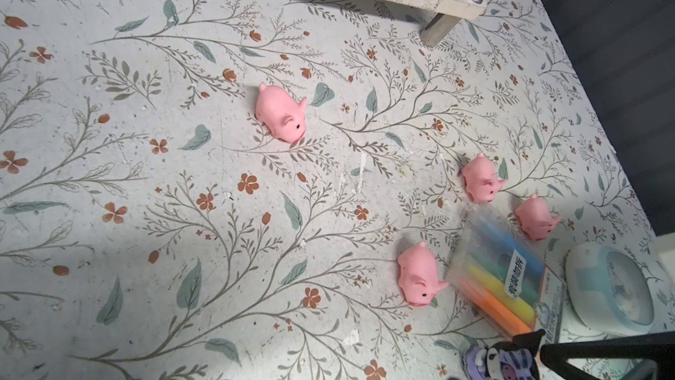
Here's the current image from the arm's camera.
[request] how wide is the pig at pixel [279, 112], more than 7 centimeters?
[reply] No.
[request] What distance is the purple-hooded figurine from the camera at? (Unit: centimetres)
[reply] 23.4
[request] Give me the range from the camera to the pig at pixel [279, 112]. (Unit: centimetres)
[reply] 24.0
